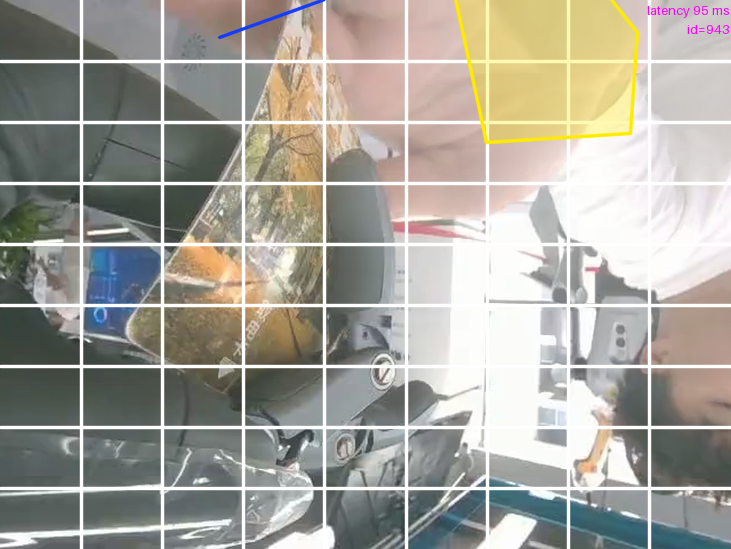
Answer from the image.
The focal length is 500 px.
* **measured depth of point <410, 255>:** 5.44m
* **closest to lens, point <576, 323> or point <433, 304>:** point <576, 323>
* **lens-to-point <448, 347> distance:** 5.16m
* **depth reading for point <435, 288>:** 5.29m
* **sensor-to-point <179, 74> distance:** 1.22m
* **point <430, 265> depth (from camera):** 5.33m
